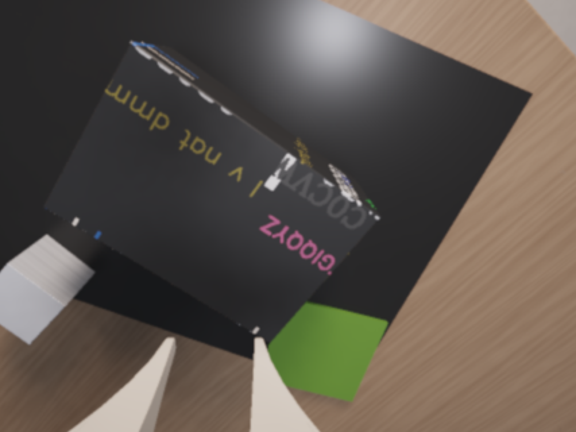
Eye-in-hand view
Report the point-to-point distance between the box located at 209,192 and the tile located at 325,350.
A. 11.8 centimetres
B. 18.3 centimetres
B
Guess how far the cube located at 34,288 is from the lens.
A. 52.3 centimetres
B. 23.8 centimetres
B
Can you tell if the box located at 209,192 is more than 9 centimetres away from the camera?
A. No
B. Yes
B
Taking 10 centimetres as the threshold, is the spot at 339,78 beyond it from the camera?
A. No
B. Yes
B
How far away from the viewer does the tile located at 325,350 sit?
A. 31.2 centimetres
B. 22.2 centimetres
A
What distance is the spot at 541,246 from the camera at?
A. 55.5 centimetres
B. 28.9 centimetres
B
Please report the distance between the lens and the spot at 196,37.
A. 68.8 centimetres
B. 22.7 centimetres
C. 119.6 centimetres
D. 39.5 centimetres
B
